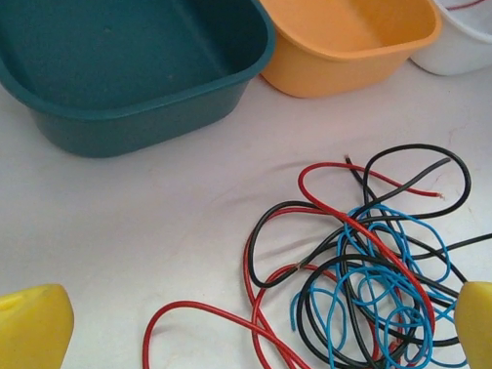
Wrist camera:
Which vertical rule-of-thirds line is the orange bin located at (349, 14) farther from: left or right?
left
If the robot shifts sideways to the camera's right, does it go toward or away from the orange bin located at (349, 14)?
toward
